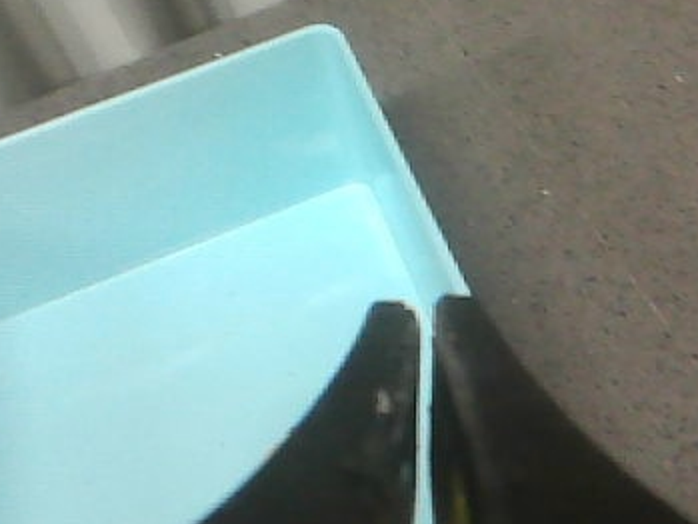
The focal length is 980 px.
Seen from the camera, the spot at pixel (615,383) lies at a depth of 418 mm.
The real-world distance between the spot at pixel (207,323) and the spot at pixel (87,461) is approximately 77 mm.
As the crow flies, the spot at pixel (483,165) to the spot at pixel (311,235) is 96 mm.
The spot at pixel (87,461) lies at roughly 447 mm from the camera.
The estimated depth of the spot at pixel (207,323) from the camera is 477 mm.
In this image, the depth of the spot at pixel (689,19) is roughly 544 mm.
